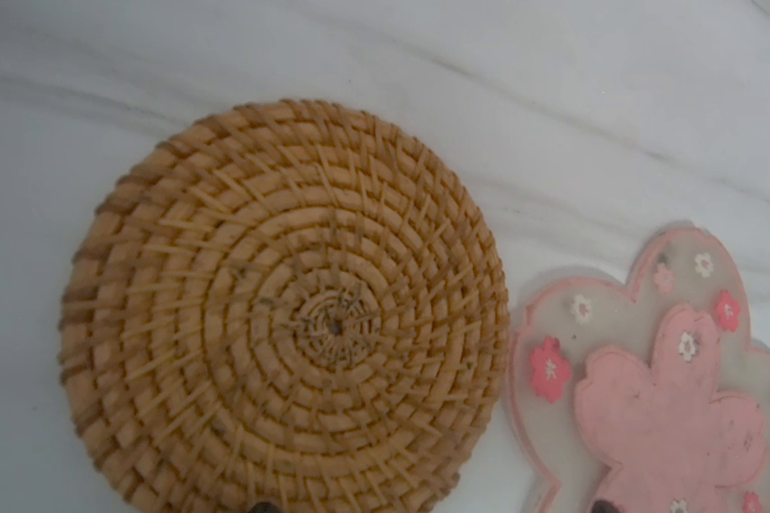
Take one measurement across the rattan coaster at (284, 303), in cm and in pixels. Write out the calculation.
Actual size ≈ 10.8 cm
Edge pixels: (64, 294), (505, 360)
Size in pixels = √((505 − 64)² + (360 − 294)²) = 446 px
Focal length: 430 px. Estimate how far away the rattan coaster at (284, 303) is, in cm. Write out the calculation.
Depth = focal length × actual size / size in pixels = 430 × 10.8 / 446 = 10.4 cm
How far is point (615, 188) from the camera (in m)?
0.16
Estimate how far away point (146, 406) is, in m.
0.09
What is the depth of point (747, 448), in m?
0.17
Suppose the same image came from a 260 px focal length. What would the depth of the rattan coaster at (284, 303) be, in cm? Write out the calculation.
Depth = focal length × actual size / size in pixels = 260 × 10.8 / 446 = 6.3 cm
